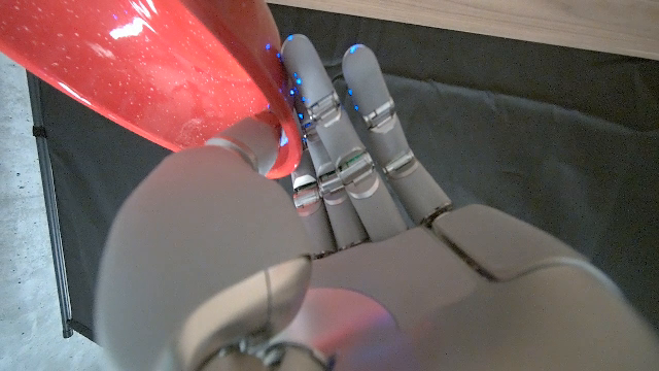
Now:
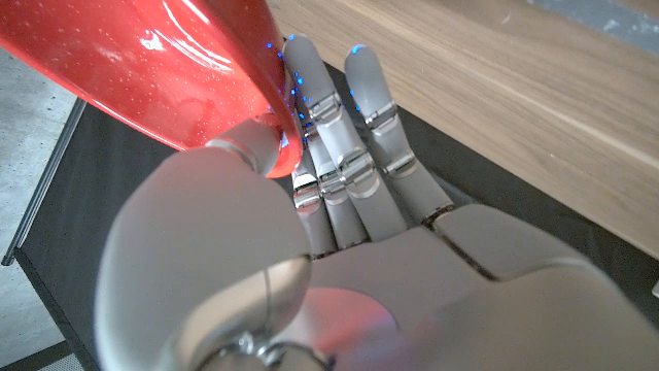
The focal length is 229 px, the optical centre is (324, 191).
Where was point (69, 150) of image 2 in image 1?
[62, 219]
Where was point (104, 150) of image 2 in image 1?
[92, 205]
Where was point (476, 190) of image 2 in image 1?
[487, 79]
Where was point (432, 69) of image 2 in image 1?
out of view
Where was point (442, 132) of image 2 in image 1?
[429, 27]
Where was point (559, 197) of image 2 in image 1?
[592, 44]
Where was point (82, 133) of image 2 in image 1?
[64, 197]
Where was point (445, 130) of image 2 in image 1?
[433, 22]
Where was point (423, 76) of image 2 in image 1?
out of view
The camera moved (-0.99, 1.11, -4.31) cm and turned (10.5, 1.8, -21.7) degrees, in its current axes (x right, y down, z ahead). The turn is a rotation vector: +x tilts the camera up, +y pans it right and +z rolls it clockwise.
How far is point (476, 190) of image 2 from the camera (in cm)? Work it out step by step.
Same point in image 1: (487, 79)
Lens distortion: small, but non-square pixels can throw off triangulation
Estimated depth ≈ 38.9 cm
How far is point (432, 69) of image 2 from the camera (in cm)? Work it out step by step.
Same point in image 1: out of view, so can't triangulate
Estimated depth ≈ 29.3 cm
